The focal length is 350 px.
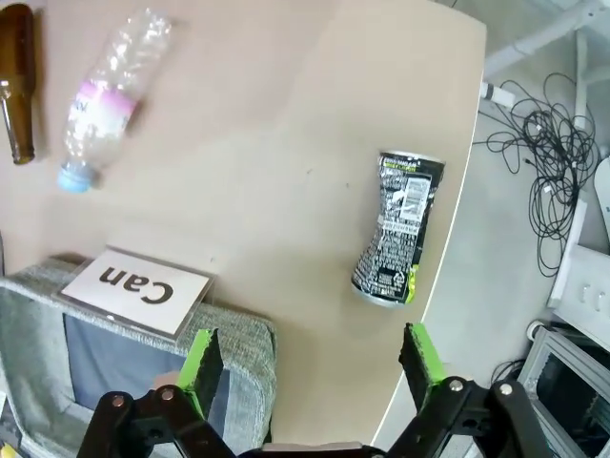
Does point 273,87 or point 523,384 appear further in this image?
point 523,384

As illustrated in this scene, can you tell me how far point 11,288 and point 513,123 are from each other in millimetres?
1416

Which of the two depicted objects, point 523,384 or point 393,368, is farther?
point 523,384

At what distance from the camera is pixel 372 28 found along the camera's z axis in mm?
253

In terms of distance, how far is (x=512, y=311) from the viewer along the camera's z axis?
1.187m

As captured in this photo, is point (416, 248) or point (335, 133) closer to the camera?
point (416, 248)

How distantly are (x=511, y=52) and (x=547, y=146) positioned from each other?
59.0cm

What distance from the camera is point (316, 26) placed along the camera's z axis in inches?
10.05

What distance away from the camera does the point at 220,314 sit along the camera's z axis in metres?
0.283

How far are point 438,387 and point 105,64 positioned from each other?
0.302 meters

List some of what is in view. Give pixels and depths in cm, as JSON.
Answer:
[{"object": "dark silvery can", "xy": [398, 229], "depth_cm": 24.3}]

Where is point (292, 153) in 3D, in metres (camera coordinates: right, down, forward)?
(-0.010, -0.067, 0.275)

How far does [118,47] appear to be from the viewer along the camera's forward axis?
218 mm

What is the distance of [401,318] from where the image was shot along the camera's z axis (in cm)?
29.4

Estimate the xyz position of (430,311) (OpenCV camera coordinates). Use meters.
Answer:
(0.466, 0.283, 1.190)

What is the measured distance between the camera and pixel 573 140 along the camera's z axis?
106.3 centimetres

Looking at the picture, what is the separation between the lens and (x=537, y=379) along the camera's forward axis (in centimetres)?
107.0

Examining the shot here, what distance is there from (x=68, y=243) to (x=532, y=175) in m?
1.396
